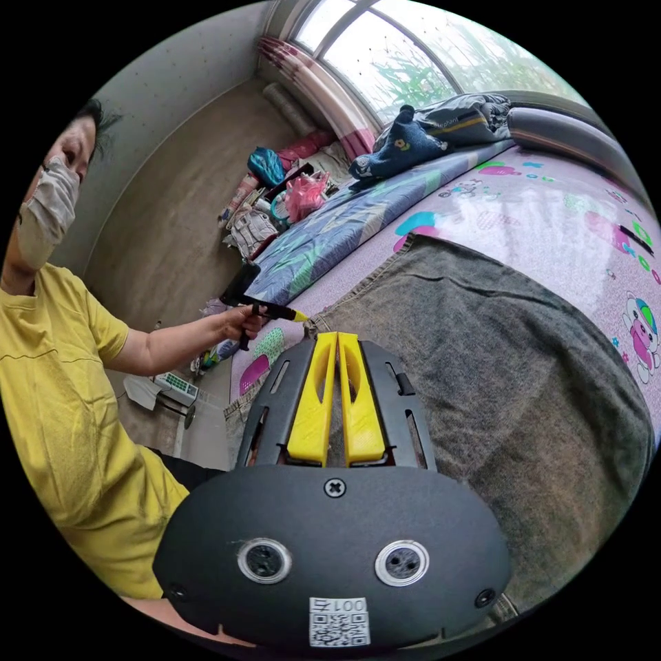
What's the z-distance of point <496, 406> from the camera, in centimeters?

around 13.4 cm

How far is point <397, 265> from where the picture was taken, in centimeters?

around 34.1 cm

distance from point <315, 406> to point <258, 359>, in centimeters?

around 45.1 cm

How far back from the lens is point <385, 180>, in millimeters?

around 645 mm

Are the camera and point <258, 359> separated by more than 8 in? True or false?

true

